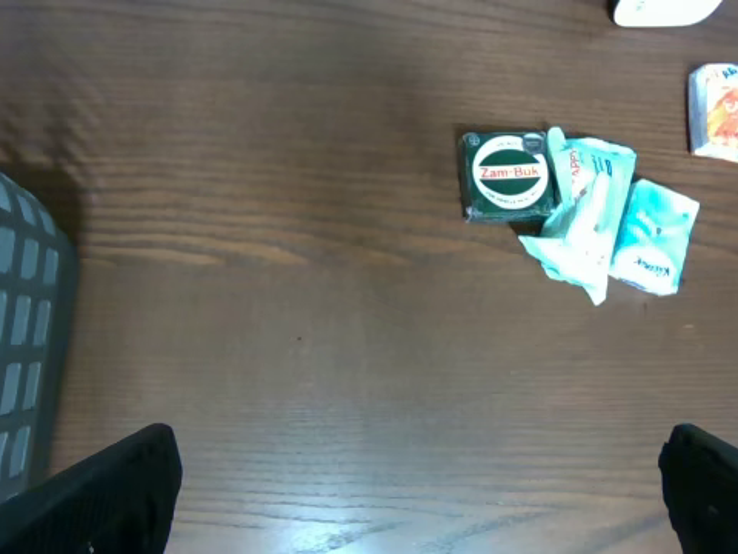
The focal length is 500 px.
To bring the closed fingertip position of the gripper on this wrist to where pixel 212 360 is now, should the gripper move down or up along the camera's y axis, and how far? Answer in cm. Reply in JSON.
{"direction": "down", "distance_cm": 2.4}

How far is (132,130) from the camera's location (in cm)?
38.4

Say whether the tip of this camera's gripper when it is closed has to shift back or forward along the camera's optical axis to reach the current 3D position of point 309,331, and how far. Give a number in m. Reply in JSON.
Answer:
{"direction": "forward", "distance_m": 0.266}

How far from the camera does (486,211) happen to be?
35.2 cm

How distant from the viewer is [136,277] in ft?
1.202

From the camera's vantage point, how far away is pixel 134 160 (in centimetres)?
38.0

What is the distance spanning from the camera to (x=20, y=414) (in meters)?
0.305

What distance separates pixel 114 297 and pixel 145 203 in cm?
7.0

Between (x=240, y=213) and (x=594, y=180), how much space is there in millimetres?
256

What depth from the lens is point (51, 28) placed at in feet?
1.304

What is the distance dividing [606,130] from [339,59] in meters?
0.222

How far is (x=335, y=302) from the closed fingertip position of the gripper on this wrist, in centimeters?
27.2

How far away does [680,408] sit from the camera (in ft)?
1.155

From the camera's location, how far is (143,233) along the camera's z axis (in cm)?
37.1

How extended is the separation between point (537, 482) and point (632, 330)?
13.4cm

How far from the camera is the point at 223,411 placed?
352 millimetres

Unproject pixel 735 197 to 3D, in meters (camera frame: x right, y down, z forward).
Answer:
(0.300, -0.065, 0.379)

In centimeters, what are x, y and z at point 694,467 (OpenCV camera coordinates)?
(5.5, 3.2, 7.9)

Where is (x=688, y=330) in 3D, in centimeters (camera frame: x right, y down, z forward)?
(24.6, 4.1, 36.2)

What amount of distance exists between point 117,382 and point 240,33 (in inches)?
10.81

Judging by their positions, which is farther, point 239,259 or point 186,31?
point 186,31

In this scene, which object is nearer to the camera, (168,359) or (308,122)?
(168,359)

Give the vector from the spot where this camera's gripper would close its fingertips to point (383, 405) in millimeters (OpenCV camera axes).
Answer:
(3, 57, 258)

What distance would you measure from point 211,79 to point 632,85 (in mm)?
338

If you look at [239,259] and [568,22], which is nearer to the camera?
[239,259]
